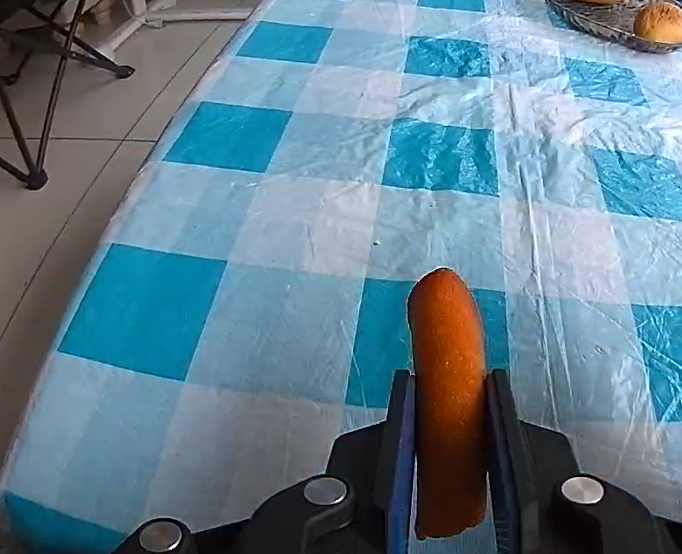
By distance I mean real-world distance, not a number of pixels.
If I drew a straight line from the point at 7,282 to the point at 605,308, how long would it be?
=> Approx. 90.3 centimetres
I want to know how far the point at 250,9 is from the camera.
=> Approx. 137.2 centimetres
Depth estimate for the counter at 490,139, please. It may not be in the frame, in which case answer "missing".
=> Approx. 26.9 centimetres
